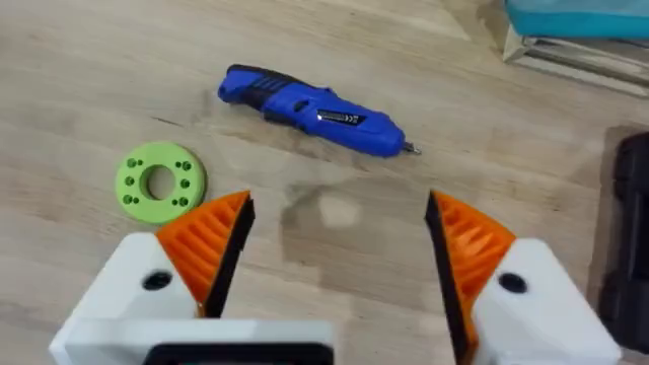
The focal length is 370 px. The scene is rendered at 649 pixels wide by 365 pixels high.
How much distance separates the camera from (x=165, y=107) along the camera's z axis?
420 millimetres

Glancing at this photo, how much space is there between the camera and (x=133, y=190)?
391 mm

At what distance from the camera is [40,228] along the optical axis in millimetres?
404

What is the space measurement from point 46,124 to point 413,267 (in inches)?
17.38

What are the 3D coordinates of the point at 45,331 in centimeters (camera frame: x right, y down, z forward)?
(-30.5, 16.5, 39.8)

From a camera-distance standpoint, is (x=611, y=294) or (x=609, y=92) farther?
(x=609, y=92)

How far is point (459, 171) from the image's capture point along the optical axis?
42.8cm

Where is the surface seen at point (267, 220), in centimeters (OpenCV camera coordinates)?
(-6.9, 4.8, 41.6)

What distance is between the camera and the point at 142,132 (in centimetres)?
41.7

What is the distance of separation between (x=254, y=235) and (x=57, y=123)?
254 millimetres

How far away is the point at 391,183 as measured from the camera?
0.42m

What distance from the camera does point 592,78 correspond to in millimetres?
433

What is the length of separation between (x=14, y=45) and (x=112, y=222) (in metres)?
0.23

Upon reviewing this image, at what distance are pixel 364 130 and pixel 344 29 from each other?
138mm

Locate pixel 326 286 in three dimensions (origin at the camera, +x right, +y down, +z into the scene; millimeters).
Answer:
(-3, 121, 413)

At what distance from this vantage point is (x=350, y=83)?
431mm

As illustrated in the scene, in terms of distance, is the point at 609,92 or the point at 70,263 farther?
the point at 609,92

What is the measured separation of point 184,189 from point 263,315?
0.16 meters

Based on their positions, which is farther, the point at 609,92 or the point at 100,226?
the point at 609,92

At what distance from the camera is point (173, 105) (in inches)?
16.56

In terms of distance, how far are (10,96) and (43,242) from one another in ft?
0.55
